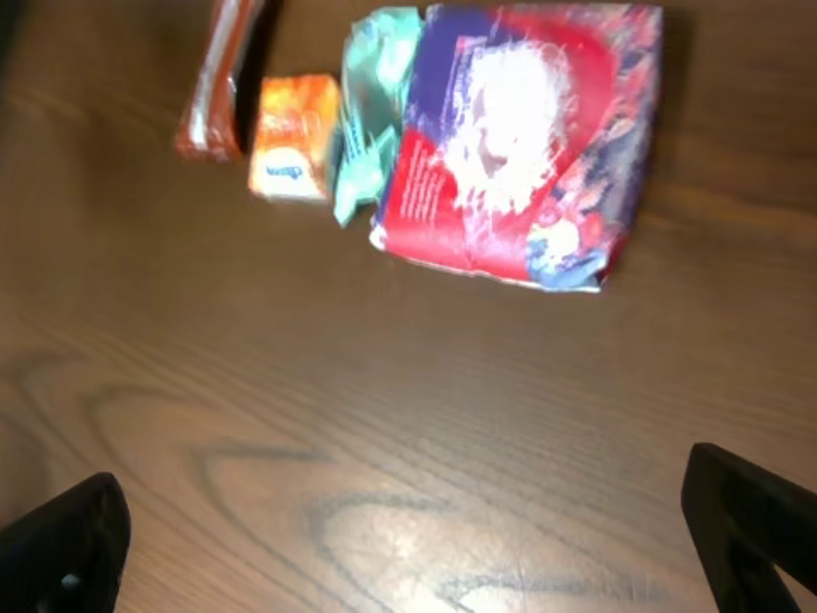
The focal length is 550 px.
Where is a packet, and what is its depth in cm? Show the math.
Position in the image: (297, 143)
Edges: (290, 198), (302, 78)
Apparent size = √((302 - 290)² + (198 - 78)²) = 121 px
Physical size ≈ 7.3 cm
Distance = focal length × physical size / apparent size = 550 × 7.3 / 121 = 33.2 cm
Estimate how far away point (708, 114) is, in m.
0.279
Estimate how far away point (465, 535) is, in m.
0.305
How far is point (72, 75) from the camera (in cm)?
44.9
